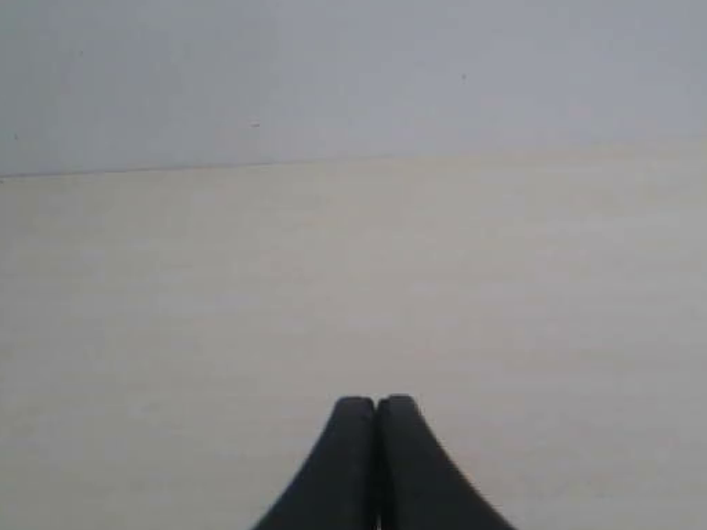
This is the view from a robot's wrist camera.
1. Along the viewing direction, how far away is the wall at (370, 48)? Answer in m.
0.672 m
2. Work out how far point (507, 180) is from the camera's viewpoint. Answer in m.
0.656 m
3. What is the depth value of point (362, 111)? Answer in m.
0.708 m
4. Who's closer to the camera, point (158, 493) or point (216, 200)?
point (158, 493)
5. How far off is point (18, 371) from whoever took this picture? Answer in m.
0.456 m
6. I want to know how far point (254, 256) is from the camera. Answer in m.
0.565 m
